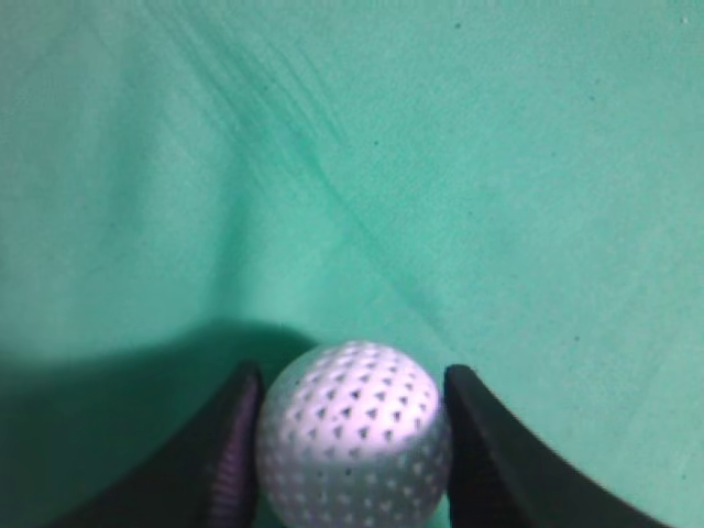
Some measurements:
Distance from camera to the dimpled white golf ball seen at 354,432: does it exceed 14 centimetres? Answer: nope
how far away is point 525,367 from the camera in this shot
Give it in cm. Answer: It's roughly 13.5 centimetres from the lens.
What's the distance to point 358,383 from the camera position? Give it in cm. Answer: 10.4 centimetres from the camera.
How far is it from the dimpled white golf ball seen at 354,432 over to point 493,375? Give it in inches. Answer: It's about 2.0 inches.
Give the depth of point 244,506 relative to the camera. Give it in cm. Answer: The depth is 9.3 centimetres.
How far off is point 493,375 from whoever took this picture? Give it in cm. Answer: I'd say 13.5 centimetres.
